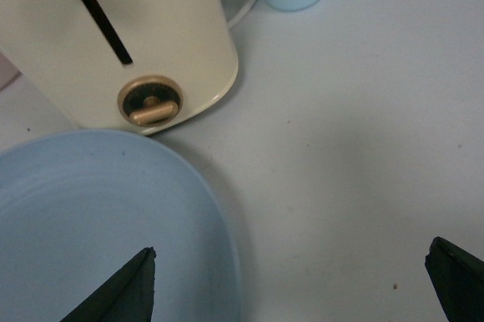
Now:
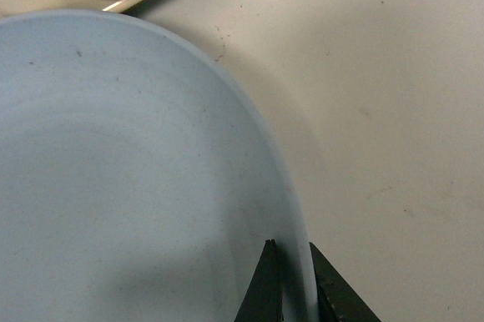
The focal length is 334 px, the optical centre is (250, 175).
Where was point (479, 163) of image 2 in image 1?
[351, 245]
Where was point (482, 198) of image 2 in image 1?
[350, 267]
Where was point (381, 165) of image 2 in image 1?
[295, 241]
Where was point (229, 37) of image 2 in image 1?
[215, 153]
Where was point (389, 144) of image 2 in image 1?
[301, 229]
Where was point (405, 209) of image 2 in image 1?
[305, 269]
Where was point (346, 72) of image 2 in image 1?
[282, 184]
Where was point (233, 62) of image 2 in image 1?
[216, 169]
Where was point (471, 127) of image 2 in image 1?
[348, 224]
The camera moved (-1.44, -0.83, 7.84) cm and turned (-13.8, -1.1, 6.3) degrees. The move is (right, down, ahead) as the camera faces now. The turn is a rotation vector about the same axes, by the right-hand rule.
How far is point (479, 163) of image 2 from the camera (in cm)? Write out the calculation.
In image 1: (351, 245)
Lens distortion: small
Without the rotation = (351, 245) rotated by (13.8, 1.1, -6.3) degrees = (359, 152)
Disparity in x = 359 − 479 = -120 px
Pixels from centre = 359 − 250 = 109 px
Depth = (focal length × move right − pixels from centre × move ahead) / disparity = (334 × (-1.44) − 109 × 7.84) / (-120) = (-480.96 − 854.56) / (-120) = -1335.52 / (-120) = 11.1 cm
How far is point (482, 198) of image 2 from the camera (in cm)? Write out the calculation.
In image 1: (350, 267)
Lens distortion: small
Without the rotation = (350, 267) rotated by (13.8, 1.1, -6.3) degrees = (359, 173)
Disparity in x = 359 − 482 = -123 px
Pixels from centre = 359 − 250 = 109 px
Depth = (focal length × move right − pixels from centre × move ahead) / disparity = (334 × (-1.44) − 109 × 7.84) / (-123) = (-480.96 − 854.56) / (-123) = -1335.52 / (-123) = 10.9 cm
